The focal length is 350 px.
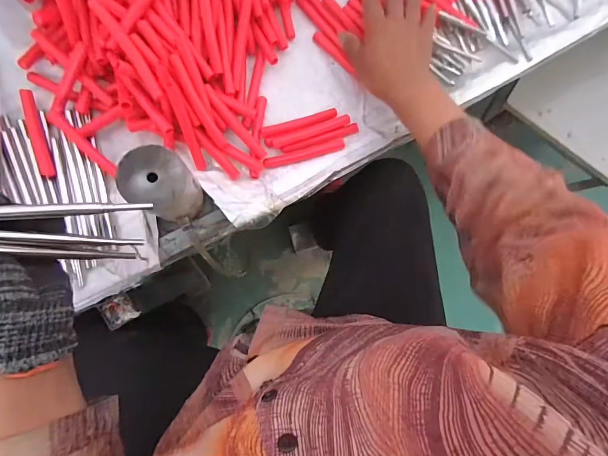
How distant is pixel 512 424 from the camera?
0.172 meters

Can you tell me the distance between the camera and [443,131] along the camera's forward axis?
35.3 cm

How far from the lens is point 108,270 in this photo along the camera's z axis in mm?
417

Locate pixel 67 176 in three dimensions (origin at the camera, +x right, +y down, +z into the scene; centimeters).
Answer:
(-27.6, -6.0, 42.4)

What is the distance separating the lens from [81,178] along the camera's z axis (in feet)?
1.398

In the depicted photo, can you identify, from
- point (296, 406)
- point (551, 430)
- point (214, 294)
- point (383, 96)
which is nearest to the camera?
point (551, 430)

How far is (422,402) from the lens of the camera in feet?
0.698

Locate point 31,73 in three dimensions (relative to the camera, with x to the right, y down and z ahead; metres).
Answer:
(-0.323, -0.184, 0.433)

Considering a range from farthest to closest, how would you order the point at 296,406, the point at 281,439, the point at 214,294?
1. the point at 214,294
2. the point at 296,406
3. the point at 281,439

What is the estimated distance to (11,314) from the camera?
0.736ft

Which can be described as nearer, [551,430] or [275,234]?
[551,430]

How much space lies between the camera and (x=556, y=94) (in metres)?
0.720

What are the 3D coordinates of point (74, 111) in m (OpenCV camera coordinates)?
(-0.271, -0.138, 0.428)

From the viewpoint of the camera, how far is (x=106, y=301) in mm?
476

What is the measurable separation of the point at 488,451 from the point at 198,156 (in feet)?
1.294

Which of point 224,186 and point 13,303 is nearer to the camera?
point 13,303

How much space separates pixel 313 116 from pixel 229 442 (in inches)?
14.79

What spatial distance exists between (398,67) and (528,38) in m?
0.238

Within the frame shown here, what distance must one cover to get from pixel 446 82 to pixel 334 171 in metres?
0.202

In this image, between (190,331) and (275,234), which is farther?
(275,234)

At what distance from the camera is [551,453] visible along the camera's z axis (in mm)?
151

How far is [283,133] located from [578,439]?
0.400 metres

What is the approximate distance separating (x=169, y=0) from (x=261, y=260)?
0.660 m
